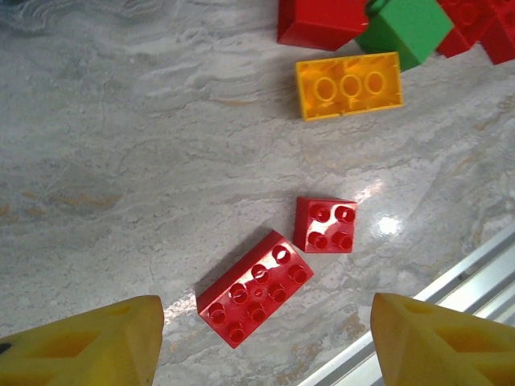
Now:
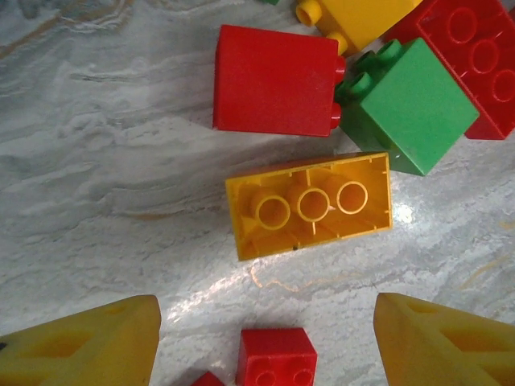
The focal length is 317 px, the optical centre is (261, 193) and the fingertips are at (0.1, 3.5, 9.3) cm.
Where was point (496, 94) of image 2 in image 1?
[463, 18]
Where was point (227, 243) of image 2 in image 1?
[286, 126]
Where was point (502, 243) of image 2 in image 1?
[477, 141]
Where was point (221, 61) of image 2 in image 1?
out of view
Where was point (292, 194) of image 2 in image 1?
[337, 77]
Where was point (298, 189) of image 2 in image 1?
[340, 74]
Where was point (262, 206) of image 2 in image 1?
[318, 83]
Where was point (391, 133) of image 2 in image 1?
[400, 33]
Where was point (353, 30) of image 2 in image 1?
out of view
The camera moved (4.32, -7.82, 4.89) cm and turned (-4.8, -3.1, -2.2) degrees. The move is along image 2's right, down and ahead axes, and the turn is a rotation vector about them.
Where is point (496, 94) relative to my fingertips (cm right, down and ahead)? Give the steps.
Same point in image 1: (463, 18)
Lens distortion: small
Corrected for the turn = (463, 18) rotated by (4.8, 3.1, 2.2) degrees = (507, -17)
Disparity in y = -17 - 94 = -111 px
Pixels from centre = -17 - 193 = -210 px
Depth = (focal length × move down - pixels from centre × move ahead) / disparity = (317 × (-7.82) - (-210) × 4.89) / (-111) = (-2478.94 - (-1026.9)) / (-111) = -1452.04 / (-111) = 13.1 cm
Right of the camera ≈ 9.9 cm
Down from the camera ≈ -4.2 cm
Offset = (right, down, depth) - fingertips = (9.9, -4.2, 13.1) - (0.1, 3.5, 9.3) = (9.8, -7.7, 3.8) cm
Between the fingers? no
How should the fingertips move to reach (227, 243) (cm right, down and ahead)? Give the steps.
Same point in image 1: (286, 126)
Lens distortion: small
Corrected for the turn = (286, 126) rotated by (4.8, 3.1, 2.2) degrees = (307, 99)
Disparity in y = 99 - 243 = -144 px
Pixels from centre = 99 - 193 = -94 px
Depth = (focal length × move down - pixels from centre × move ahead) / disparity = (317 × (-7.82) - (-94) × 4.89) / (-144) = (-2478.94 - (-459.66)) / (-144) = -2019.28 / (-144) = 14.0 cm
Right of the camera = (x - centre x) × depth / focal length = (227 - 261) × 14.0 / 317 = -1.5 cm
Down from the camera = (y - centre y) × depth / focal length = (243 - 193) × 14.0 / 317 = 2.2 cm
Offset = (right, down, depth) - fingertips = (-1.5, 2.2, 14.0) - (0.1, 3.5, 9.3) = (-1.6, -1.3, 4.7) cm
Between the fingers? no
